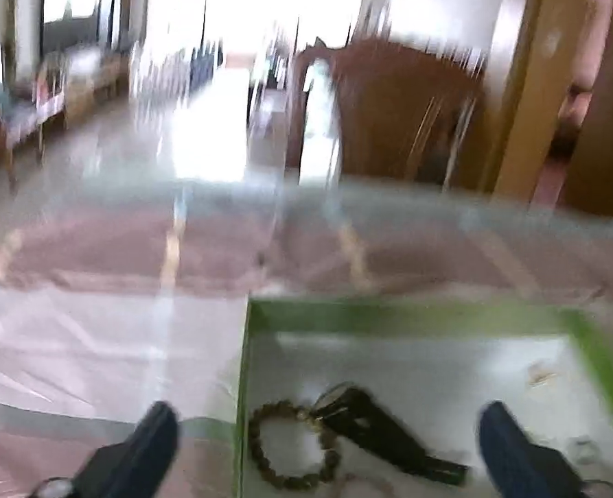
(1) Give the depth of the point at (97, 44) relative to the camera. Tell me briefly.
Solution: Depth: 4.10 m.
(2) farther from camera: the point at (379, 208) than the point at (132, 118)? Write 1 for yes and 0 for no.
Solution: 0
(3) In three-dimensional space, how far apart are the point at (132, 118) and the point at (379, 208)? Tell me briefly.
Solution: Just about 3.72 m.
